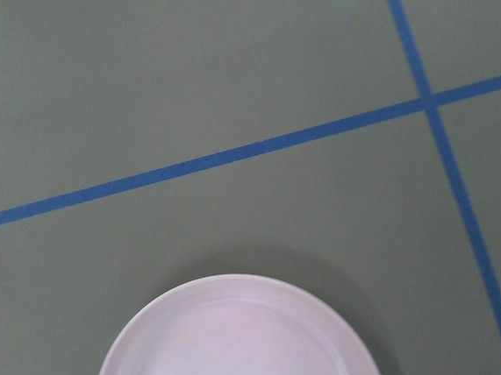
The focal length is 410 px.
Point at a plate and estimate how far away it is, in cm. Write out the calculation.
Pixel: (228, 346)
Edges: (111, 347), (365, 347)
Size in the image = 365 - 111 = 254 px
Actual size ≈ 17.6 cm
Depth = focal length × actual size / size in the image = 410 × 17.6 / 254 = 28.4 cm
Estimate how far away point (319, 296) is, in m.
0.306
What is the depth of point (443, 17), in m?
0.316
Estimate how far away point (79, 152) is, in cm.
32.0
